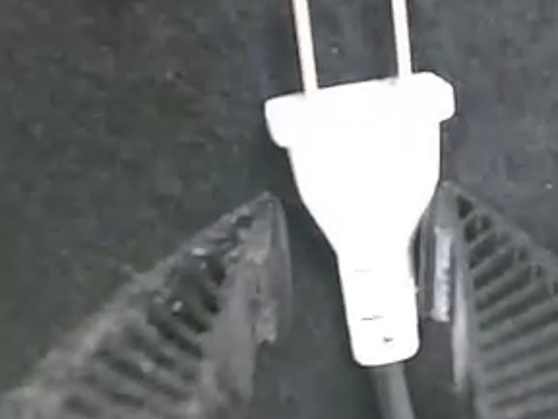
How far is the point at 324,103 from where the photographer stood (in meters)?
0.115

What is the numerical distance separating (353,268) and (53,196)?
0.043 m

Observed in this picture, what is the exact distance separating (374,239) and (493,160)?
0.85 inches

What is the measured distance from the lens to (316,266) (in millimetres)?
125

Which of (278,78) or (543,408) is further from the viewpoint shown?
(278,78)

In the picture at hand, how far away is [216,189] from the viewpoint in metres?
0.125

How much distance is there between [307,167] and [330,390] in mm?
36

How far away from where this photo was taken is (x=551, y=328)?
0.098 m

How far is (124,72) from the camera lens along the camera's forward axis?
121mm

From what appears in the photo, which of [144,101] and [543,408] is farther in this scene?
[144,101]

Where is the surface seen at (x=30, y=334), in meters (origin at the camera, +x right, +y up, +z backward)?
(-0.035, -0.017, -0.130)

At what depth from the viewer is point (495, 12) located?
118 millimetres

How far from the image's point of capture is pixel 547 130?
0.122 m

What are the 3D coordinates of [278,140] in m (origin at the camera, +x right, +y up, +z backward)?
(0.000, 0.009, -0.119)

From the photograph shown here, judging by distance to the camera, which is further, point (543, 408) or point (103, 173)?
point (103, 173)

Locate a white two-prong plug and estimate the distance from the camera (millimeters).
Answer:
(363,154), 113 millimeters

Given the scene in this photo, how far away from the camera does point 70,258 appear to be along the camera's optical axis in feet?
0.418
